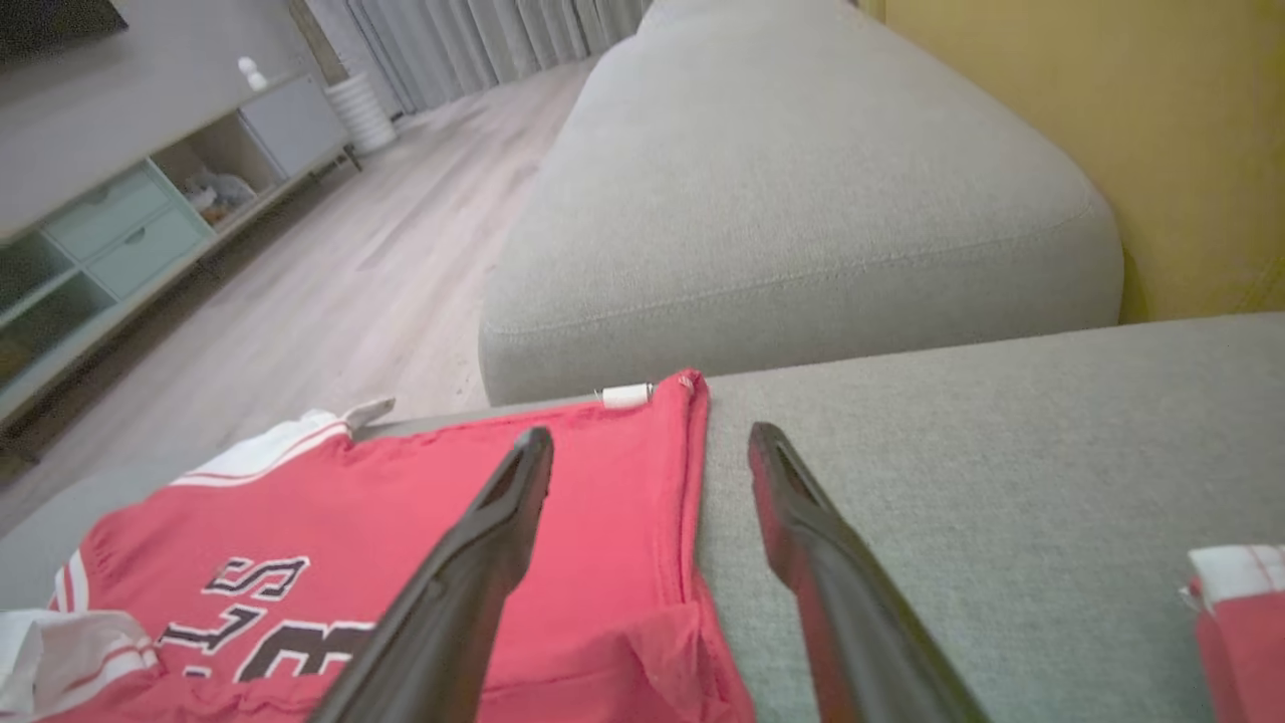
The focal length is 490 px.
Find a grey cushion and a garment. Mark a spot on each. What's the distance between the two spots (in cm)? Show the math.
Grey cushion: at (800, 209), depth ≈ 40.0 cm
Garment: at (256, 563), depth ≈ 25.9 cm
Offset in the image plane ≈ 41.4 cm
Depth offset = 40.0 − 25.9 = 14.1 cm
Straight-line distance = √(offset in the image plane² + depth offset²) = √(41.4² + 14.1²) = 43.7 cm
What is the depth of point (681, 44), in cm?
88.3
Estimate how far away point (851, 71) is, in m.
0.563
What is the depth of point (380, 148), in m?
2.809
